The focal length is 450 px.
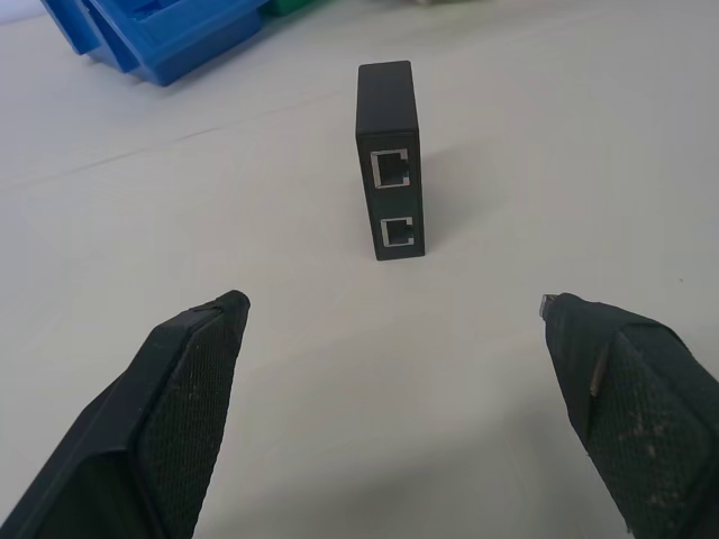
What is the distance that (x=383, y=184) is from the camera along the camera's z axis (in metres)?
0.148

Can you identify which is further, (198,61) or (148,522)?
(198,61)

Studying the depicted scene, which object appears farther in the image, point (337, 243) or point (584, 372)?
point (337, 243)

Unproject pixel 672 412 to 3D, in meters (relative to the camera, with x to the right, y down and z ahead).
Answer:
(0.043, 0.020, 0.060)

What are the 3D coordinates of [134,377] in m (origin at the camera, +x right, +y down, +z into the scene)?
(-0.034, 0.016, 0.065)

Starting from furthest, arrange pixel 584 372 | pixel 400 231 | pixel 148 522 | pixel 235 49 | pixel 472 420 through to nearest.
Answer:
pixel 235 49, pixel 400 231, pixel 472 420, pixel 584 372, pixel 148 522

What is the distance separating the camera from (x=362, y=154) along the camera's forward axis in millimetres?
142

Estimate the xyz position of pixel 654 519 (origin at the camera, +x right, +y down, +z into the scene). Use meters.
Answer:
(0.043, 0.036, 0.063)

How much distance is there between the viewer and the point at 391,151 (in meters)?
0.141

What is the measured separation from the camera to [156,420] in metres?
0.061

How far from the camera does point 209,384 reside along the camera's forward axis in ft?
0.259

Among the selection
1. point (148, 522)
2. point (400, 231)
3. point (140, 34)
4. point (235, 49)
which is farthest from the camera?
point (235, 49)

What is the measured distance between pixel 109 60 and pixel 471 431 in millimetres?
378

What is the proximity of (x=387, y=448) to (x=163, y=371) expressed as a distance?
0.062 meters

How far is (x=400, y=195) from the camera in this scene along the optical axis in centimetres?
15.1

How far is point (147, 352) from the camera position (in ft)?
0.231

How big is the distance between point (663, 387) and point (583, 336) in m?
0.020

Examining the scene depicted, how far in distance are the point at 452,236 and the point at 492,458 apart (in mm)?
93

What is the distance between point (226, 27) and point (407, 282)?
262 millimetres

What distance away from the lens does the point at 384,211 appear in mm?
155

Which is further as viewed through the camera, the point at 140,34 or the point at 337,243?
the point at 140,34

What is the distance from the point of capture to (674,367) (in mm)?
64

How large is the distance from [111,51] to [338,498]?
1.094 feet
